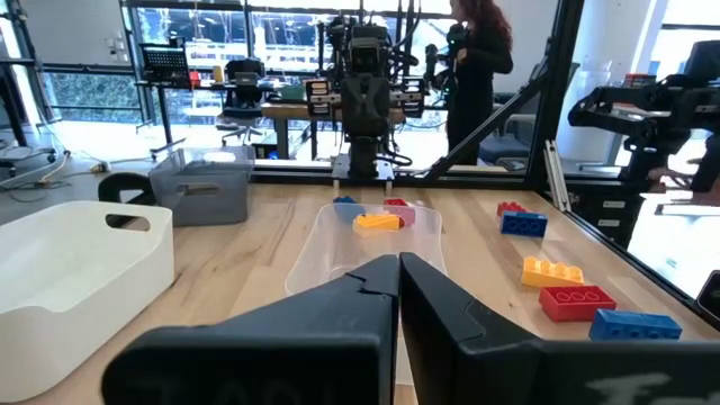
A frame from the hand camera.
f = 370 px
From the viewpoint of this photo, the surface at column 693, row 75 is 647 mm away.
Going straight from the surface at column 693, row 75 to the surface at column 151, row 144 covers 4446 mm.
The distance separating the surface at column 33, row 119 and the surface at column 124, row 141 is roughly 1182 mm.
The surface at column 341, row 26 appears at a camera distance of 646 mm.
